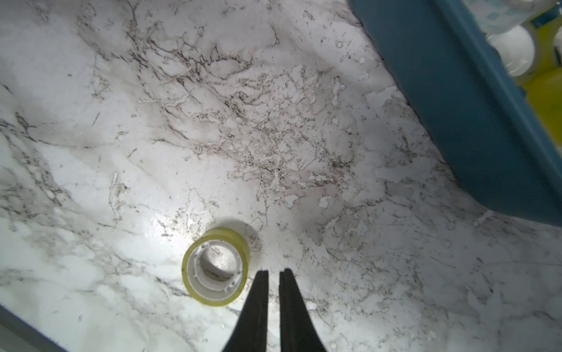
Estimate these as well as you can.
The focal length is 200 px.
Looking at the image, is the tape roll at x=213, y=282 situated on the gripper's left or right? It's left for the tape roll at x=213, y=282.
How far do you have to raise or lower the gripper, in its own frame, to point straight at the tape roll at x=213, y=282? It's 4.0 centimeters down.
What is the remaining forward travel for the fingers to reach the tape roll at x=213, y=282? Approx. 2.9 centimeters.
